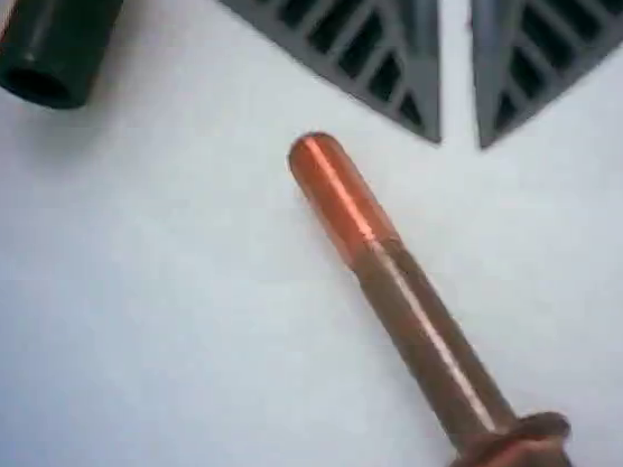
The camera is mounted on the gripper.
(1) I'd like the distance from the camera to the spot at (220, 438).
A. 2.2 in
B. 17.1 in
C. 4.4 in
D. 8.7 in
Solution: D.
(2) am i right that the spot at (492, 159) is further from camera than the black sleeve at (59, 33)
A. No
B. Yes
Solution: B.
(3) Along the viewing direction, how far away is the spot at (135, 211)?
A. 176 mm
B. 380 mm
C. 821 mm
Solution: A.
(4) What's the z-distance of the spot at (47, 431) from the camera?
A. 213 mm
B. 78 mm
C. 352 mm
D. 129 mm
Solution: A.
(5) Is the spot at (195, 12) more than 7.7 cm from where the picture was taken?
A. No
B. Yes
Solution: B.
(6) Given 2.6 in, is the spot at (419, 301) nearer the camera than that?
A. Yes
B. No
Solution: B.
